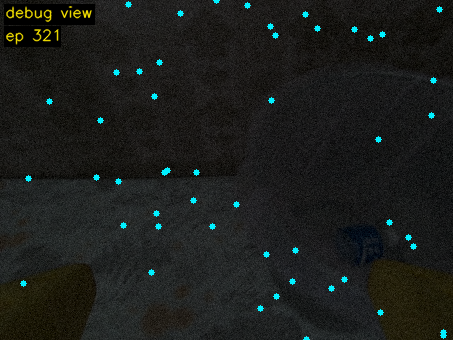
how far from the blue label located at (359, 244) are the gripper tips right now 38.0 cm
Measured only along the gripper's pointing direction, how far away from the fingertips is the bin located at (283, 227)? 10.2 cm
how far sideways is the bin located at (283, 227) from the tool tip 4.1 cm to the right
